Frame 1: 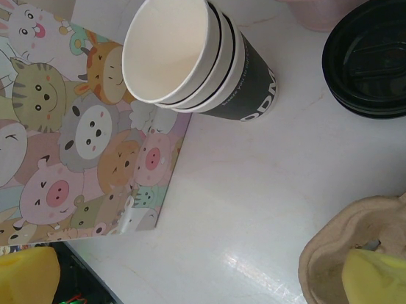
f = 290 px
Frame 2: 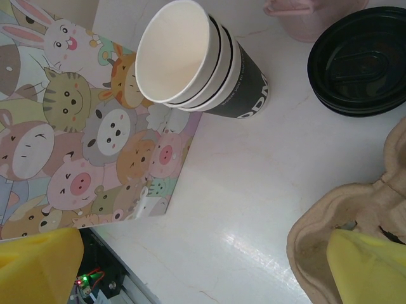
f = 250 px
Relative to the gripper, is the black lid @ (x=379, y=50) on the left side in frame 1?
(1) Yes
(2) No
(2)
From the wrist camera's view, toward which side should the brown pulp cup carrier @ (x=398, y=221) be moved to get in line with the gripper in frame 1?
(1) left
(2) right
(1)
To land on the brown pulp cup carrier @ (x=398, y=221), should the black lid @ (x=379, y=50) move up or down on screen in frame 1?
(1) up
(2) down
(2)
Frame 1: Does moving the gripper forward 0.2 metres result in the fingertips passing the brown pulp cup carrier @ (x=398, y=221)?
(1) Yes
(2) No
(1)
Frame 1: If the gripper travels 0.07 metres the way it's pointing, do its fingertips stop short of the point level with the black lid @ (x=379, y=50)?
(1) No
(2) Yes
(2)
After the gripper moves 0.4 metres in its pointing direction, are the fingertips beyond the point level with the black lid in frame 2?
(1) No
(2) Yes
(2)
